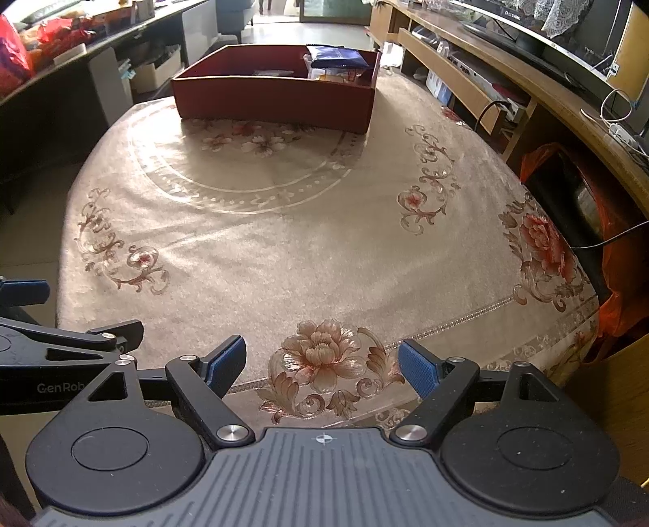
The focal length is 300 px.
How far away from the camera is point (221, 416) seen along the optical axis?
0.062 meters

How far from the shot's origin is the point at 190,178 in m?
0.297

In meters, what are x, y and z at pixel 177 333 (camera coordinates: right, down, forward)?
(-0.111, 0.045, 0.208)

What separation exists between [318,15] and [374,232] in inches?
107.72

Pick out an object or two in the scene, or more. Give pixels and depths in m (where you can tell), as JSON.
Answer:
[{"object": "orange bag", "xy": [616, 260]}, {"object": "wooden TV bench", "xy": [528, 88], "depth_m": 0.322}]

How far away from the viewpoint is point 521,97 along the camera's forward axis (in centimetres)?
39.8

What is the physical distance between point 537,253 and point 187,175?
395 millimetres

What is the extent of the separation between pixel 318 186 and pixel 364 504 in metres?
0.287

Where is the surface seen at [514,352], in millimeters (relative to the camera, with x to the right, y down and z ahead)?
(162, 68, 215)

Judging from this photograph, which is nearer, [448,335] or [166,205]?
[448,335]

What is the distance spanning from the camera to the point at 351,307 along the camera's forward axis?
230 mm

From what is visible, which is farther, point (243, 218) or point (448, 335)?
point (243, 218)

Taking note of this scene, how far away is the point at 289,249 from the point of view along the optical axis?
254 millimetres

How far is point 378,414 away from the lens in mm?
189

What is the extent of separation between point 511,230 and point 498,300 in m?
0.097

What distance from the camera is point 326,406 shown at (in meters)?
0.190

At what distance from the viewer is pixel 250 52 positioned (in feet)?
1.352

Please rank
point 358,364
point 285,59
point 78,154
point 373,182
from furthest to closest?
point 78,154 → point 285,59 → point 373,182 → point 358,364
